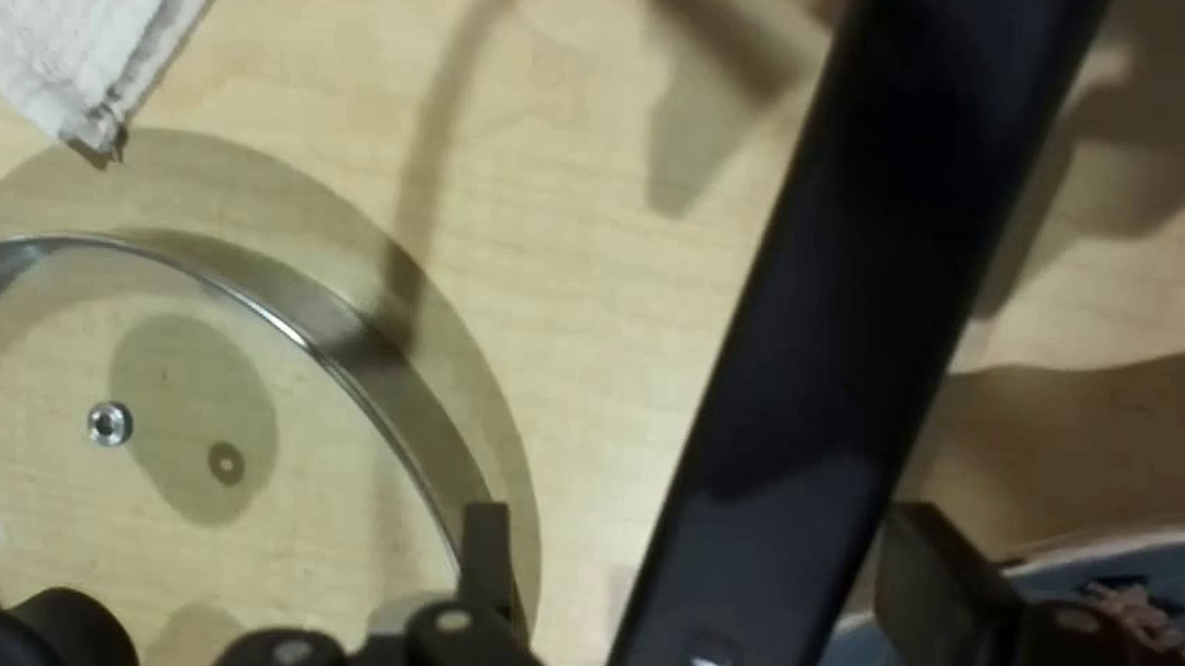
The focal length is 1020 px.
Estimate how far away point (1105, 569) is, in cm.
19.3
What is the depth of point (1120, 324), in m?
0.19
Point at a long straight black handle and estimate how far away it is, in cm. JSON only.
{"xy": [964, 38], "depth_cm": 12.8}
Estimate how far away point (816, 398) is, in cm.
14.9
